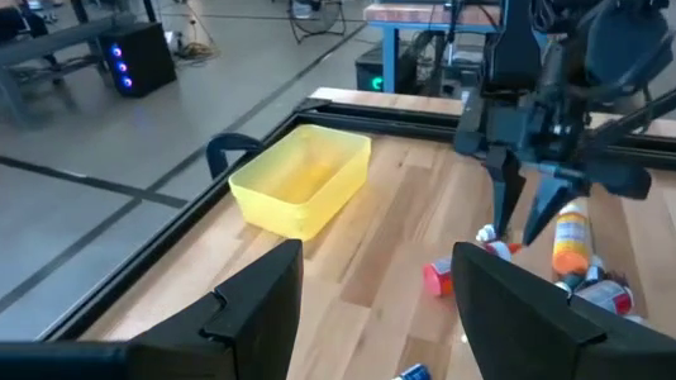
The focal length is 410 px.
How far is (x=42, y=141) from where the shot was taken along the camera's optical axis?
2797 mm

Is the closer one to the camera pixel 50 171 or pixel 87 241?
pixel 87 241

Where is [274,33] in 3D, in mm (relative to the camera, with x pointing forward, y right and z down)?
(4763, -738, -1811)

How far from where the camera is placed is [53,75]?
125.21 inches

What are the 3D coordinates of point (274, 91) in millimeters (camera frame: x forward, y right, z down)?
(3276, -506, -780)

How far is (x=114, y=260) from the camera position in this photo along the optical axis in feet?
5.80

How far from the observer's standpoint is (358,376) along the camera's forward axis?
0.37 meters

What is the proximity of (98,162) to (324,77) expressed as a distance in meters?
1.82

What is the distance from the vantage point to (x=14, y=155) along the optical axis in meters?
2.65

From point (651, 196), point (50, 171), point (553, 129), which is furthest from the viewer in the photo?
point (50, 171)

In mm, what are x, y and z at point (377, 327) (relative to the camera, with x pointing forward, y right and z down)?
(416, 41, 140)

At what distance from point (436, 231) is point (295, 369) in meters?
0.25

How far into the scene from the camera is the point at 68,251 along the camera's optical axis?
6.023 feet

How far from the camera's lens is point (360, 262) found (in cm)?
49.3

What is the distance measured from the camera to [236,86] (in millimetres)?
3425

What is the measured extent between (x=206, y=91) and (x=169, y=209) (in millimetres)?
1627

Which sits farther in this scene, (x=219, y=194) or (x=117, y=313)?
(x=219, y=194)

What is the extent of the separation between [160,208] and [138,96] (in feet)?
5.65

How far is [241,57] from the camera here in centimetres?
408.2

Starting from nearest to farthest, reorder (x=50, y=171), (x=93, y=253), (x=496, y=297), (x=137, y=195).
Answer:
(x=496, y=297) → (x=93, y=253) → (x=137, y=195) → (x=50, y=171)

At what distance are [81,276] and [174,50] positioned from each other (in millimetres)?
3075

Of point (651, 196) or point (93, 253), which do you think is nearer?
point (651, 196)

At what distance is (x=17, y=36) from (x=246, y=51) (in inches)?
76.41
